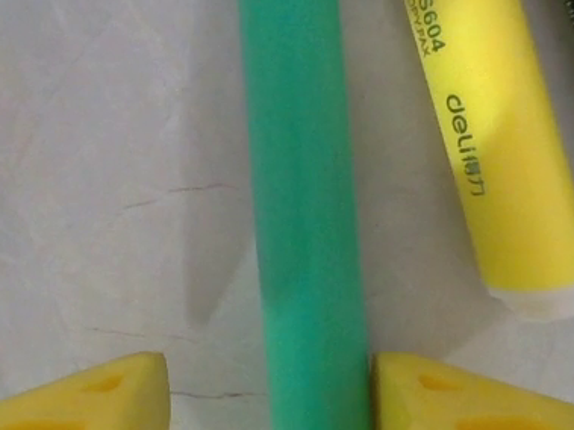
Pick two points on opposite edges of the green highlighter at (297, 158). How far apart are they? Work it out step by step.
Real size: about 1.5 cm
Opposite edges: (251, 162), (352, 154)
Size in the image = sqrt((352 - 251)^2 + (162 - 154)^2) = 101 px
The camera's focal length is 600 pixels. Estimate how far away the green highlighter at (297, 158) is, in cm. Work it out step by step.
Depth = focal length * real size / size in the image = 600 * 1.5 / 101 = 8.9 cm
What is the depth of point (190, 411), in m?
0.098
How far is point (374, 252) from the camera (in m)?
0.095
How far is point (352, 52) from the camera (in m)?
0.094
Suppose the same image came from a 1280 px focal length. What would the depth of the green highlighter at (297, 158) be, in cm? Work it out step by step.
Depth = focal length * real size / size in the image = 1280 * 1.5 / 101 = 19.0 cm
